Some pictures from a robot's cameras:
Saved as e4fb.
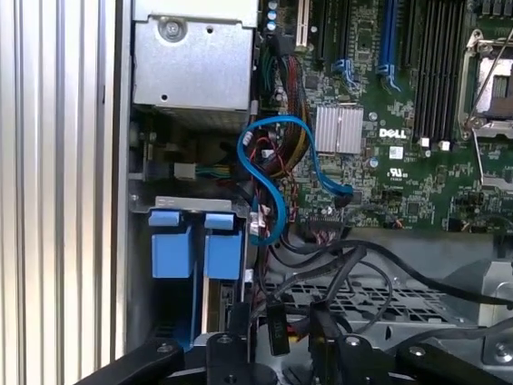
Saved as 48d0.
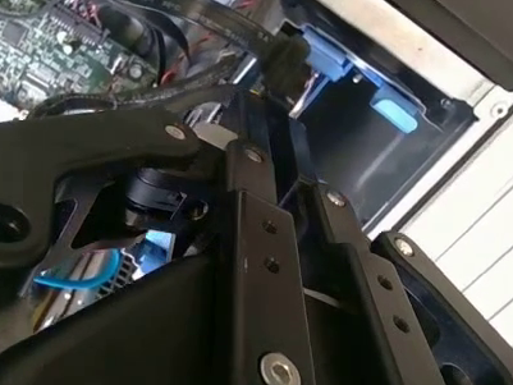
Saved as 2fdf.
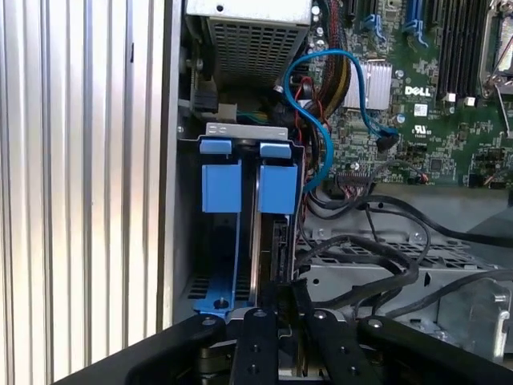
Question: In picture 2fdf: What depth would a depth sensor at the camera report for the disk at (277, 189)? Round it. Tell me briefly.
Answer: Around 7 in.

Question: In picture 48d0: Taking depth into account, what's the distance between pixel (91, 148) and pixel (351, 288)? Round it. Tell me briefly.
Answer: I'd say 2 in.

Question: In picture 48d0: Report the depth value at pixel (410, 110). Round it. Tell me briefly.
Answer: 6 in or so.

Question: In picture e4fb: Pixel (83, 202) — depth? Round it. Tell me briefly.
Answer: The depth is 14 in.

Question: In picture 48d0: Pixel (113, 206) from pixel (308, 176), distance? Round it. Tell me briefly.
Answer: approx 2 in

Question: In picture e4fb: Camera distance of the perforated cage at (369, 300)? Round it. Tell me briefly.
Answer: The perforated cage at (369, 300) sits about 13 in away.

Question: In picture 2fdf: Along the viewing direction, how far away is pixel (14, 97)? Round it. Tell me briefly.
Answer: Estimated at 12 in.

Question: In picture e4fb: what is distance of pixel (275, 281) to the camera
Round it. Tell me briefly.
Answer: 14 in.

